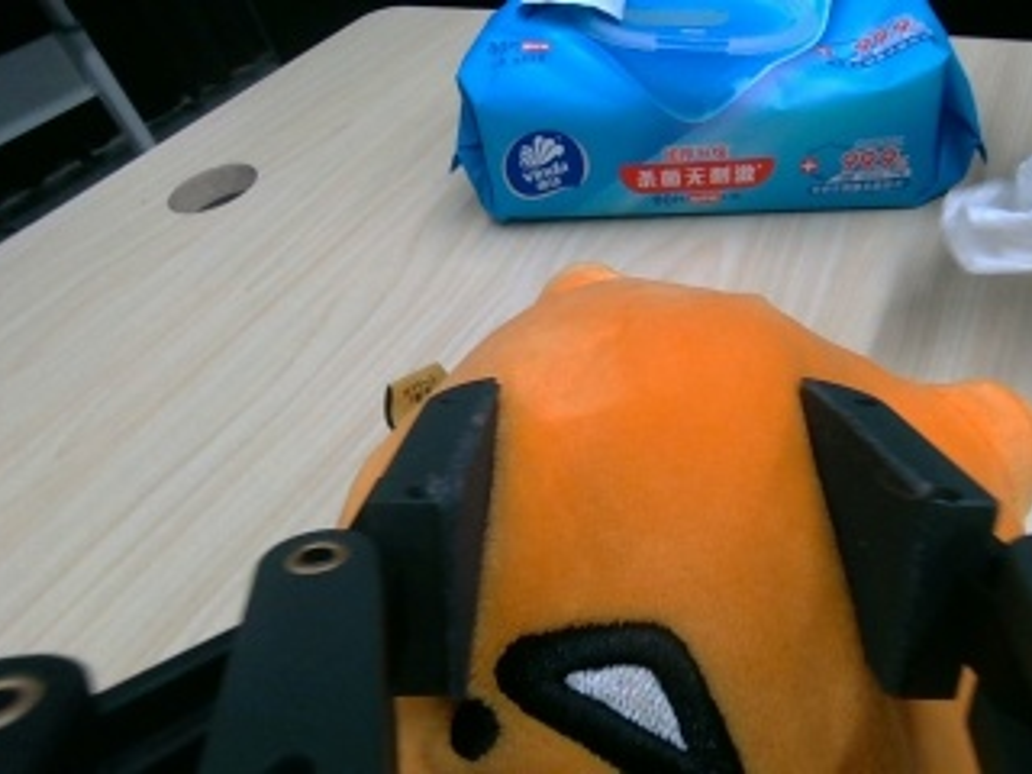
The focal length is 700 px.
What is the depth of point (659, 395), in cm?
9.6
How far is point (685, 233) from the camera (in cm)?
29.8
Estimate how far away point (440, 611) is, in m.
0.07
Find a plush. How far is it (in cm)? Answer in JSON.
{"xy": [669, 653], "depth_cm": 8.2}
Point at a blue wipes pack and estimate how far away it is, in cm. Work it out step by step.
Location: (656, 104)
Opposite edges: (464, 112), (970, 94)
Span in the image = √((970 - 464)² + (112 - 94)²) = 506 px
Real span ≈ 19.5 cm
Distance from the camera = focal length × real span / span in the image = 700 × 19.5 / 506 = 27.0 cm
